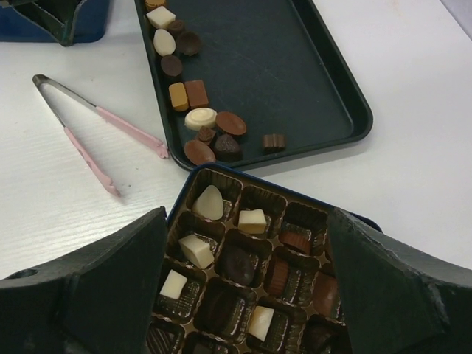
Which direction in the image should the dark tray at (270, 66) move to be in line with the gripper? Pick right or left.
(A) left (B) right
(A) left
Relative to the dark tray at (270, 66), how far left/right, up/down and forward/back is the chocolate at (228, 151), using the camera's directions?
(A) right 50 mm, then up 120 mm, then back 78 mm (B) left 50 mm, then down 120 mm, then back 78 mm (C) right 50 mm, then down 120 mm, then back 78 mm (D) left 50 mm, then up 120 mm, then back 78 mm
(B) left 50 mm, then down 120 mm, then back 78 mm
